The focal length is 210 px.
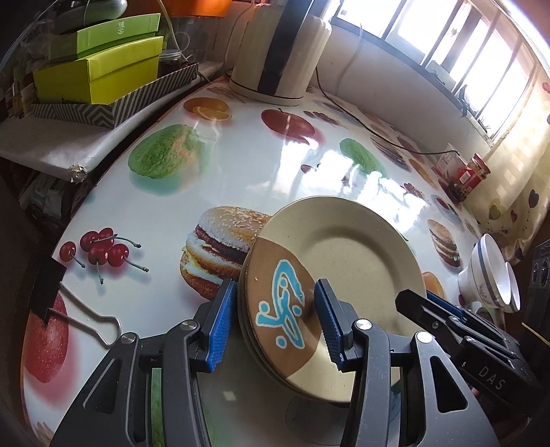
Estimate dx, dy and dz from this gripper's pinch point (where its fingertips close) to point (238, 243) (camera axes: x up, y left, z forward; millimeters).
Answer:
(25, 26, 25)

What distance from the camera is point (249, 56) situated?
252 millimetres

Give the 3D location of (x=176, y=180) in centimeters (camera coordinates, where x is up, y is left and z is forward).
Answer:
(4.4, 8.6, 16.9)

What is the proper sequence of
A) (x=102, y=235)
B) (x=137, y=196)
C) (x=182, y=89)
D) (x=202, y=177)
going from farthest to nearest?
(x=182, y=89) → (x=202, y=177) → (x=137, y=196) → (x=102, y=235)

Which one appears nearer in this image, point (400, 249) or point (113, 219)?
point (113, 219)

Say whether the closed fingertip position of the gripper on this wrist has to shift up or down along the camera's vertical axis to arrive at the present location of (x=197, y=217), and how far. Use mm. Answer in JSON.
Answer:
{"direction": "up", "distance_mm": 45}

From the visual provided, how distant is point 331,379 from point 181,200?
167mm

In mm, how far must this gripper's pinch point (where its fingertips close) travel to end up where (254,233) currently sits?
49

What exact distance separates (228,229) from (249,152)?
101 millimetres

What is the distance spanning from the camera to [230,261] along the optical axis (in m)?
0.15

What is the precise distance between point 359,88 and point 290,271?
0.57 metres

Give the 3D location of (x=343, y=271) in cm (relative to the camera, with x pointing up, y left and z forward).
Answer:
(-2.9, -5.0, 14.1)

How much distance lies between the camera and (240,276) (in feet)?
0.39

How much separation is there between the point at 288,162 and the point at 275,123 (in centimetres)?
8.5

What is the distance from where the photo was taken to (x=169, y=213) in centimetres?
15.1

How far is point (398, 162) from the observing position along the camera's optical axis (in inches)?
13.49

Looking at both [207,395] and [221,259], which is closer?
[207,395]

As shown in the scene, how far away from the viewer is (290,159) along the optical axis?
23.0cm

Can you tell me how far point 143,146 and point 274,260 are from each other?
18.2 centimetres

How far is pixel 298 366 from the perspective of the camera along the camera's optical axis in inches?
3.67

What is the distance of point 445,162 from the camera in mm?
423

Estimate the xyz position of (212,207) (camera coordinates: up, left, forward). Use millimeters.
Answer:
(18, 49, 165)

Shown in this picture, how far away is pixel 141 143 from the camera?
0.593 ft

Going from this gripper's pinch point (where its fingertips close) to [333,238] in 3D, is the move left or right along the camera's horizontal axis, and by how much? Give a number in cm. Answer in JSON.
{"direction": "right", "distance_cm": 4.4}

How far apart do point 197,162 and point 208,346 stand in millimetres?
169

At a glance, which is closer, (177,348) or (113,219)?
(177,348)

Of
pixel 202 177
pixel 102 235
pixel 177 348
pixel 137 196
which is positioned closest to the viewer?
pixel 177 348
